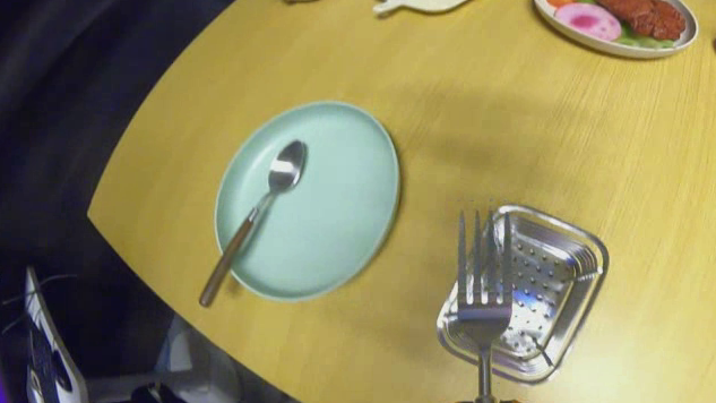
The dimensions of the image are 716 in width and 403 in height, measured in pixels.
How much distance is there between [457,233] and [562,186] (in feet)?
0.33

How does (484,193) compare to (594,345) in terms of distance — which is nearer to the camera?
(594,345)

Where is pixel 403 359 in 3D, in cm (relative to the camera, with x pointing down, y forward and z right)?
(14.7, 27.9, 3.1)

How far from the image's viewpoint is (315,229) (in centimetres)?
35.1

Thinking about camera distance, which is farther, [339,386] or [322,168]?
[322,168]

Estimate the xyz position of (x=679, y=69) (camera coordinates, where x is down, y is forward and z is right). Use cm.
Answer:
(-18.6, 26.2, 31.0)

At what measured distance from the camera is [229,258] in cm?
33.9

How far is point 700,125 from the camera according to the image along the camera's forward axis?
0.767 ft

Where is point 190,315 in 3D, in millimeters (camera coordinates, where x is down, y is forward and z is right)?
(139, 402, -215)

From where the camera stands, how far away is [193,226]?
1.435ft

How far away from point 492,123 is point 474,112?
0.077 feet

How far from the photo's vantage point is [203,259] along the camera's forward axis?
0.41 m

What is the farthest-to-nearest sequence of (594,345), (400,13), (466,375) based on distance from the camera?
(400,13) → (466,375) → (594,345)

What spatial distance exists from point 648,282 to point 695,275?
0.145 feet

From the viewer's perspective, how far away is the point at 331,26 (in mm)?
475

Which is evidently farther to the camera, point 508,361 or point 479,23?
point 479,23

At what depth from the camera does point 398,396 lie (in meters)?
0.27

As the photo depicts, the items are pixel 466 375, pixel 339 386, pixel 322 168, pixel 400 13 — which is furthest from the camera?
pixel 400 13

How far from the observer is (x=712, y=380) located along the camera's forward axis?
0.506ft

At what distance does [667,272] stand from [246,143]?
427mm

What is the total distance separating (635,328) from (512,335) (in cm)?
9.9

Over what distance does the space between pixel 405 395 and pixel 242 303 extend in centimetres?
20.0

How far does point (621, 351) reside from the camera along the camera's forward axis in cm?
20.3
